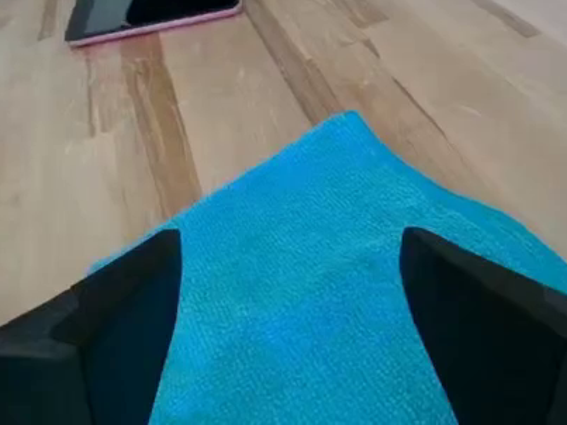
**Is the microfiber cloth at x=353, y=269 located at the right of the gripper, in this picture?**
yes

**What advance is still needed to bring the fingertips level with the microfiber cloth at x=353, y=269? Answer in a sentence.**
The approach-axis offset between the TCP and the microfiber cloth at x=353, y=269 is 0.063 metres.

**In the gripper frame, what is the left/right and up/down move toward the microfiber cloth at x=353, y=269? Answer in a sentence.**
The sideways and vertical offset from the gripper's axis to the microfiber cloth at x=353, y=269 is 0.029 metres right and 0.045 metres down.

